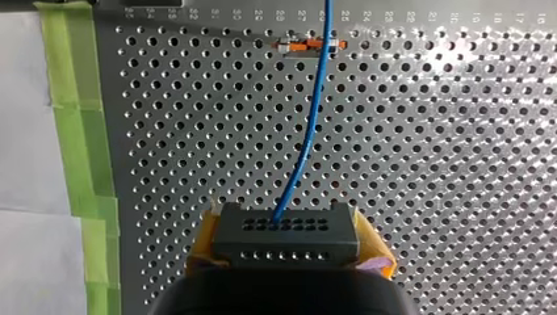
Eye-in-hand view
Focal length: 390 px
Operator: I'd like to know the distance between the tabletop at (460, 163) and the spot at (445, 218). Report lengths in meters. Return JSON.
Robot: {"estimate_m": 0.06}
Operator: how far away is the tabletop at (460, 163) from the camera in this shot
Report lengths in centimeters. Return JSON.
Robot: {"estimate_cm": 41}
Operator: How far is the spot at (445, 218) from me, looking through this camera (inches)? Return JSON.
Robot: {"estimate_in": 17}
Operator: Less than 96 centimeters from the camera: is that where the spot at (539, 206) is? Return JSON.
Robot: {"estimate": true}
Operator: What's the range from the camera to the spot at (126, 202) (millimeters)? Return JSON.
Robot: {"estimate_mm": 426}
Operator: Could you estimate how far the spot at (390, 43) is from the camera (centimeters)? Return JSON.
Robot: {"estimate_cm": 37}
